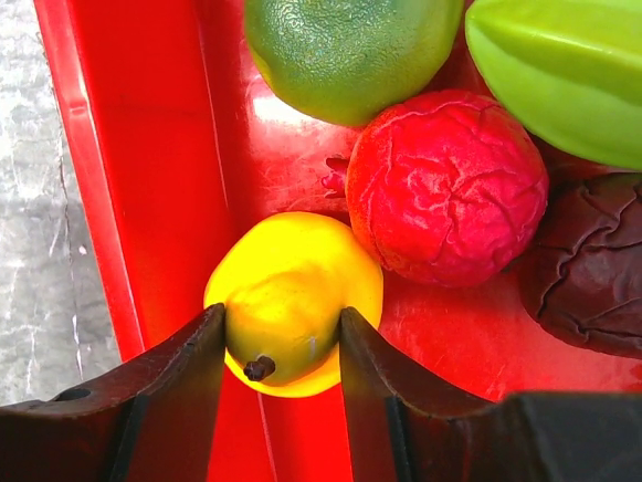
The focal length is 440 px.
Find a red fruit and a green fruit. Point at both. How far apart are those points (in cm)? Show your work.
Red fruit: at (446, 190), depth: about 12.4 cm
Green fruit: at (340, 60), depth: about 13.4 cm
Gap in the image plane: about 5.1 cm
Depth gap = 13.4 - 12.4 = 1.0 cm
Straight-line distance = sqrt(gap in the image plane^2 + depth gap^2) = sqrt(5.1^2 + 1.0^2) = 5.2 cm
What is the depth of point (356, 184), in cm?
14.4
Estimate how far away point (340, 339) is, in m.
0.129
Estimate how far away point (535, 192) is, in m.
0.125
